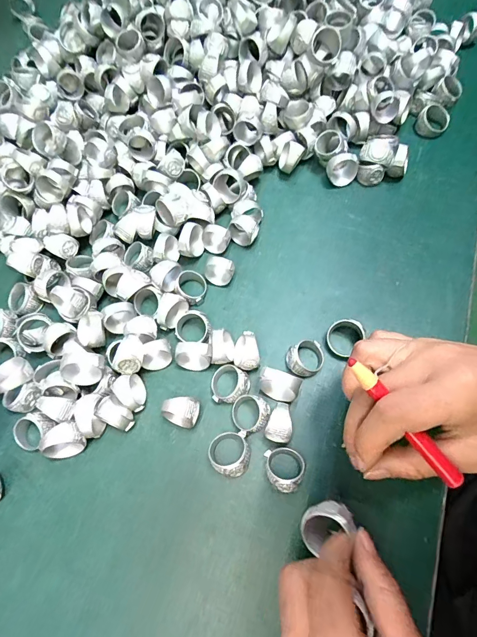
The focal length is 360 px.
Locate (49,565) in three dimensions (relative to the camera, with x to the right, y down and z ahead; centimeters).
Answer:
(-11.9, 15.5, 22.9)

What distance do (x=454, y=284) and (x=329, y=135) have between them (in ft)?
0.533

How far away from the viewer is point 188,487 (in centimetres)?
23.8

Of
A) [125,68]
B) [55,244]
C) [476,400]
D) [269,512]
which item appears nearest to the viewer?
[476,400]

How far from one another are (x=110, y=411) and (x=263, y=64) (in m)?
0.317

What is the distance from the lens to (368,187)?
0.320 meters

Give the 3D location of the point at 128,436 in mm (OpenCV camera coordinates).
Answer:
(-76, 82, 251)

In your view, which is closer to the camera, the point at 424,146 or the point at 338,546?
the point at 338,546

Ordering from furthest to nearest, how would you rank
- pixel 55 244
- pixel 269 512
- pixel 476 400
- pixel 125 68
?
pixel 125 68, pixel 55 244, pixel 269 512, pixel 476 400

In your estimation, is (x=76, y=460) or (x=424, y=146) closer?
(x=76, y=460)

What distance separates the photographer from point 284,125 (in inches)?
13.09

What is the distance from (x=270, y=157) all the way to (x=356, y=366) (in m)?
0.224

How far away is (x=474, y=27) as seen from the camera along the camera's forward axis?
371mm

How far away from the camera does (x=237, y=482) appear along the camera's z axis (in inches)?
9.29

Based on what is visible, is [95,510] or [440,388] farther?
[95,510]

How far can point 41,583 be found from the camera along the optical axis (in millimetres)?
225

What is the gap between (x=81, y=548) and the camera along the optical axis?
0.755ft

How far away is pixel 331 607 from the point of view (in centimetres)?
14.3

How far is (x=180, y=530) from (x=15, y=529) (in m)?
0.110

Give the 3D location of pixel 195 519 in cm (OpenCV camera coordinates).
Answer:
(-2.8, 12.8, 23.2)

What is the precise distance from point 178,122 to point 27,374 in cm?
23.8

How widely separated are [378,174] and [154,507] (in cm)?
31.0

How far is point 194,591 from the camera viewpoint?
0.218 meters
